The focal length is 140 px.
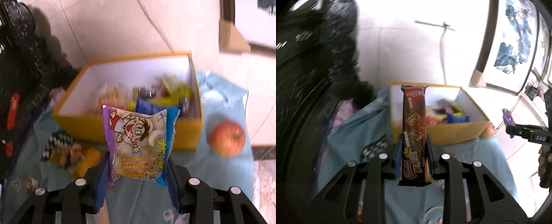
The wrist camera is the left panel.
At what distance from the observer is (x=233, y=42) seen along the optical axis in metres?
0.279

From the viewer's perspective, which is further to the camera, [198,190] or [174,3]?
[174,3]

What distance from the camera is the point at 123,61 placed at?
405mm

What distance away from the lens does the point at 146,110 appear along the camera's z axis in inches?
11.48

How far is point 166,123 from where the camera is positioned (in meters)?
0.104

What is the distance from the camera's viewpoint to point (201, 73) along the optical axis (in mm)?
420

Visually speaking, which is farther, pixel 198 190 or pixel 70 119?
pixel 70 119

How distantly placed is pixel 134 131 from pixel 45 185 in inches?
14.66

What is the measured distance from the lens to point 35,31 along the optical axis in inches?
13.18

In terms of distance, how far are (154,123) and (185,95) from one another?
0.261m

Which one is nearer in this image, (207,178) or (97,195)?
(97,195)

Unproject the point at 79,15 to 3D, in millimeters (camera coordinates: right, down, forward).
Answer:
(-190, -316, 360)

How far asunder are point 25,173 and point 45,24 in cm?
54.1

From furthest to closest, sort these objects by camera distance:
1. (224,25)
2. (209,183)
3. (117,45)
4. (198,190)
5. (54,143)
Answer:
(117,45) → (54,143) → (224,25) → (209,183) → (198,190)

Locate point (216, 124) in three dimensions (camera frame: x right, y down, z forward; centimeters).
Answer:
(19.8, 2.9, 31.9)

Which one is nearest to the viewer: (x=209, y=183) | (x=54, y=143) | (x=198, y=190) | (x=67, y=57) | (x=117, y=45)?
(x=198, y=190)

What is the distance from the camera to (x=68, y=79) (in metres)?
0.489

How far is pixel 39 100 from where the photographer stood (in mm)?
474

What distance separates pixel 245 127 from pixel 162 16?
368mm

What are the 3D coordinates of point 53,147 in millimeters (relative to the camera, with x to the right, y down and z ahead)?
(-249, 102, 360)

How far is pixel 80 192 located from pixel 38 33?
521mm

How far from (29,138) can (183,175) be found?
552mm

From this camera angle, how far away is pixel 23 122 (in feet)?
1.324
